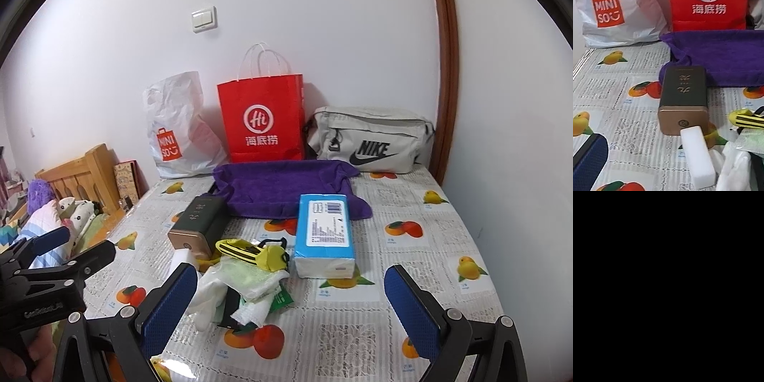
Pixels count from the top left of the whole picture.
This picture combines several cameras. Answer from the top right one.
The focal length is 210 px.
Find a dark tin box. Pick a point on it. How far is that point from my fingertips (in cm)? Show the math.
Where the fingertips would meet: at (695, 130), depth ≈ 13.1 cm
Dark tin box: at (684, 100), depth ≈ 33.3 cm
Ahead = object depth - fingertip depth = 33.3 - 13.1 = 20.2 cm
Right of the fingertips ≈ -1.8 cm
Down from the fingertips ≈ 0.4 cm
Total distance = √(ahead² + right² + down²) = √(20.2² + (-1.8)² + 0.4²) = 20.3 cm
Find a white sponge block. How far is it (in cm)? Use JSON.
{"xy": [698, 156], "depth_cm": 26.1}
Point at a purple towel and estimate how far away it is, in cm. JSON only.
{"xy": [730, 54], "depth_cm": 55.5}
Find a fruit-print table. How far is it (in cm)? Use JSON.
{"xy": [618, 112], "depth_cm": 39.0}
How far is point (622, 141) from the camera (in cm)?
33.3
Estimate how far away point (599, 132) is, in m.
0.347
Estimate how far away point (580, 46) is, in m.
0.771
